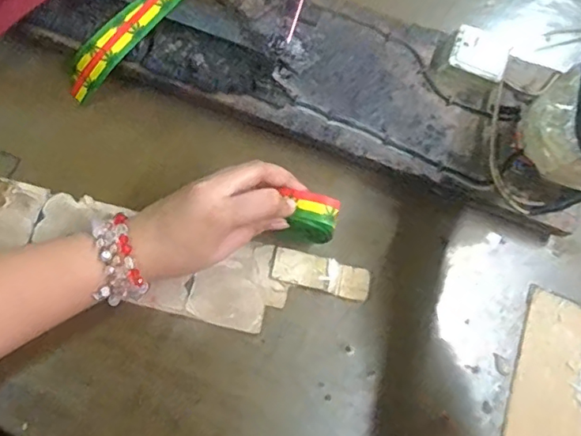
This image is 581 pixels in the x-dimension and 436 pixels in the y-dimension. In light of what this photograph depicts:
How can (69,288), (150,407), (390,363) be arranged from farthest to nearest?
(390,363) → (150,407) → (69,288)

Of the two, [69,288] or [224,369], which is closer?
[69,288]

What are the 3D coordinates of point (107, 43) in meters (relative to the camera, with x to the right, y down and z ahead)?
(-0.156, -0.149, 0.412)

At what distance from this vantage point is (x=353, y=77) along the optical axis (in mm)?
468

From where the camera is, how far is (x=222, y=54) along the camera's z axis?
43.3 cm

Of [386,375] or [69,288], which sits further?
[386,375]

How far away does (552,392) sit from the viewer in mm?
455

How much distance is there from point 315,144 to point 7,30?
0.286 m

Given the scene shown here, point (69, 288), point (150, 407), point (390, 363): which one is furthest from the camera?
point (390, 363)

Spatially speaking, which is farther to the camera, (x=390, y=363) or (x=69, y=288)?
(x=390, y=363)

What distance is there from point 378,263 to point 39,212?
0.285 meters

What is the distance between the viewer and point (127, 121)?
1.436 ft

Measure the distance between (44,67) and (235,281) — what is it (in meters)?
0.252

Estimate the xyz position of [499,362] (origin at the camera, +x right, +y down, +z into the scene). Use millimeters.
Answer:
(157, 111, 454)

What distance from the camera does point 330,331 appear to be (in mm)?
431

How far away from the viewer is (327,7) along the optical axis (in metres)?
0.478

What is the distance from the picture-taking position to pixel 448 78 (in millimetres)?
480

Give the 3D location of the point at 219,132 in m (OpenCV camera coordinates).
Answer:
(-0.064, -0.075, 0.446)

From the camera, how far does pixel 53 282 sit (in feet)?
1.122

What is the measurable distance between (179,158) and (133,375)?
7.17 inches

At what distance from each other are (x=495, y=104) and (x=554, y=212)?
100 mm

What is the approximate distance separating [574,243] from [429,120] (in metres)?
0.157

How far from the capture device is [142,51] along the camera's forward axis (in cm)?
42.7
